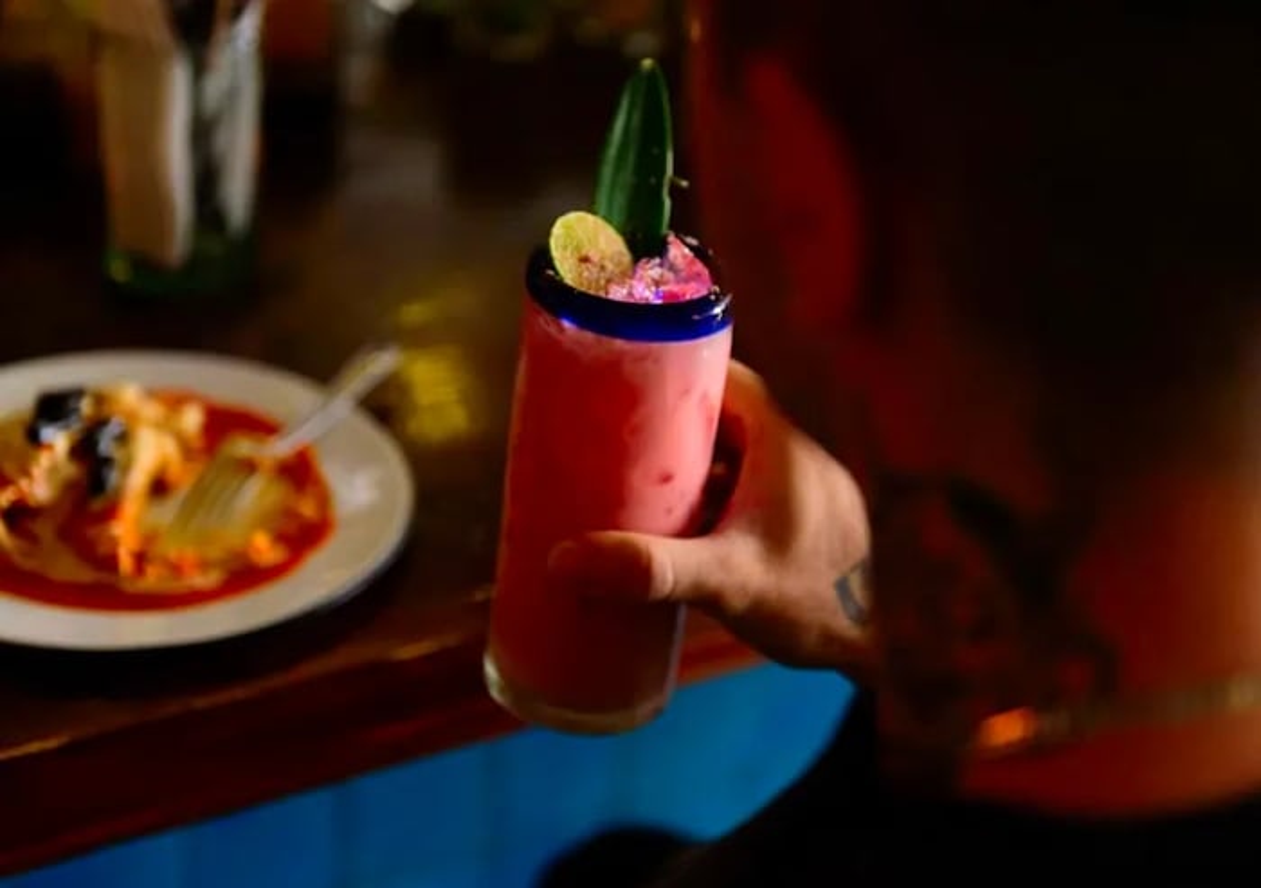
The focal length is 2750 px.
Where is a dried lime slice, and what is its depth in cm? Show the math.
Position in the image: (589, 253)
Endpoints: (555, 222), (620, 280)
Size in pixels = √((620 - 555)² + (280 - 222)²) = 87 px
True size ≈ 2.9 cm
Depth = focal length × true size / size in pixels = 2750 × 2.9 / 87 = 91.7 cm
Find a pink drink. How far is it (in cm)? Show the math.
Position in the image: (598, 478)
Endpoints: (562, 726), (631, 305)
Size in pixels = √((631 - 562)² + (726 - 305)²) = 427 px
True size ≈ 14.9 cm
Depth = focal length × true size / size in pixels = 2750 × 14.9 / 427 = 96.0 cm
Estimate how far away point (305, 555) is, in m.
1.09
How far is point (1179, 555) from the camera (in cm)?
77.0
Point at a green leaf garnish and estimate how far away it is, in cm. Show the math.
Position in the image: (638, 163)
Endpoints: (635, 254), (645, 60)
Size in pixels = √((645 - 635)² + (254 - 60)²) = 194 px
True size ≈ 6.6 cm
Depth = focal length × true size / size in pixels = 2750 × 6.6 / 194 = 93.6 cm
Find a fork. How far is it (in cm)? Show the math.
Position in the image: (245, 456)
Endpoints: (163, 537), (397, 346)
Size in pixels = √((397 - 163)² + (537 - 346)²) = 302 px
True size ≈ 12.5 cm
Depth = focal length × true size / size in pixels = 2750 × 12.5 / 302 = 113.8 cm
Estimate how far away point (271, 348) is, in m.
1.30
